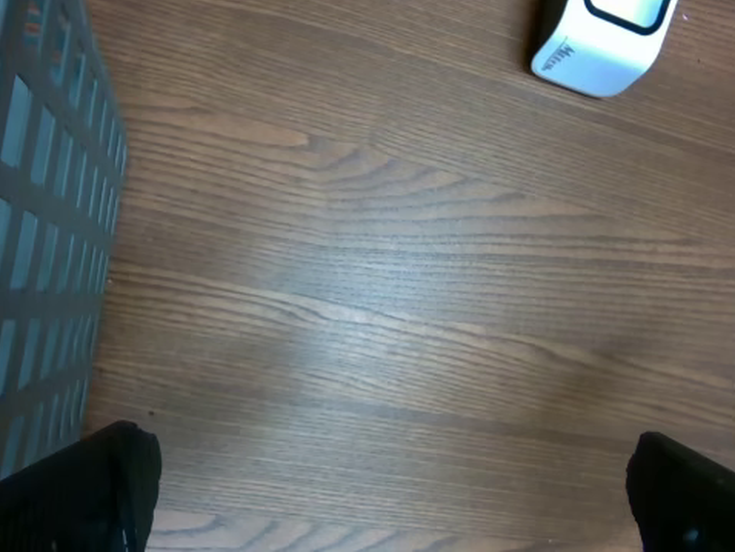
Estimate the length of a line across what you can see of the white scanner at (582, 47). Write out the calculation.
True size ≈ 9.3 cm
Endpoints: (540, 47), (660, 47)
Size in the image = 660 − 540 = 120 px
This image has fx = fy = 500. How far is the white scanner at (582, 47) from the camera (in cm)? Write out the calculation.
Distance = focal length × true size / size in the image = 500 × 9.3 / 120 = 38.8 cm
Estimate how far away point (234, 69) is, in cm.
37.2
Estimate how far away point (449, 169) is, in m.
0.409
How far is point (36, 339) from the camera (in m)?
0.193
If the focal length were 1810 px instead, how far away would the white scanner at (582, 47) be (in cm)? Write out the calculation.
Distance = focal length × true size / size in the image = 1810 × 9.3 / 120 = 140.3 cm
